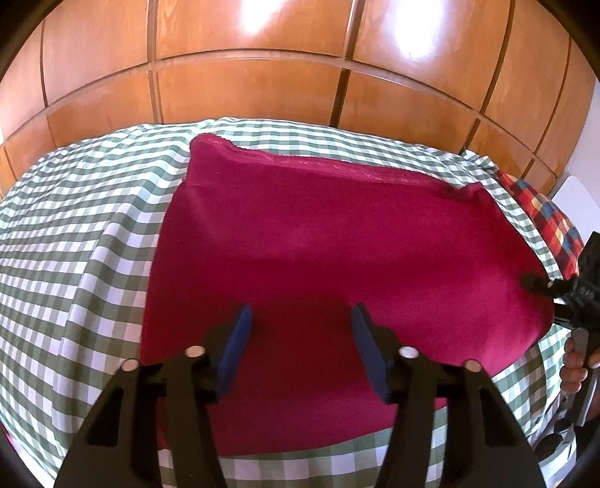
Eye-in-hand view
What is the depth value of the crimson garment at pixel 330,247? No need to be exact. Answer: 16 cm
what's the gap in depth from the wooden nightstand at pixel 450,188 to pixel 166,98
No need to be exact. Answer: wooden nightstand not visible
